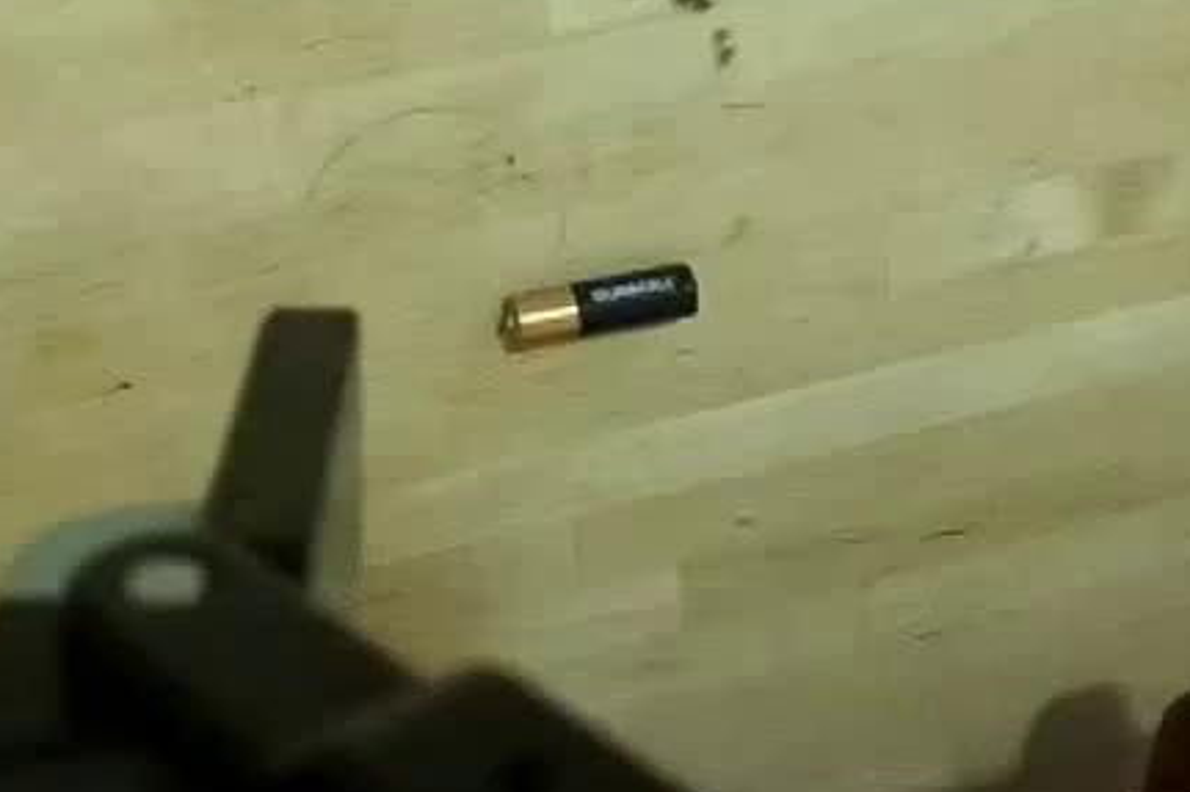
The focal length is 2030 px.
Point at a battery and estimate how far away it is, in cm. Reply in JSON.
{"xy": [600, 304], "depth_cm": 52.5}
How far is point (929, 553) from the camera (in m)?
0.597
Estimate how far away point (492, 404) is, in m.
0.534
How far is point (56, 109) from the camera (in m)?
0.469
